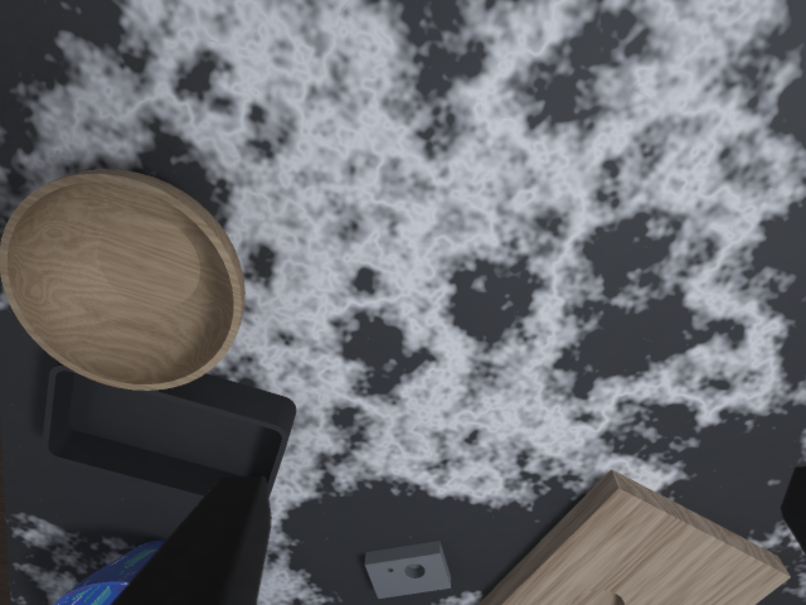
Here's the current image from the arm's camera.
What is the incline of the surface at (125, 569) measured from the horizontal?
about 65 degrees
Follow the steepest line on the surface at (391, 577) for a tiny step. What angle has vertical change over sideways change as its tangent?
about 1 degree
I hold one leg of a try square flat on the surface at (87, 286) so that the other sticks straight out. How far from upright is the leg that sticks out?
about 29 degrees
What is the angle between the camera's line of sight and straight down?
about 27 degrees
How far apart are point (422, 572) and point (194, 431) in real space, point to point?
about 21 centimetres
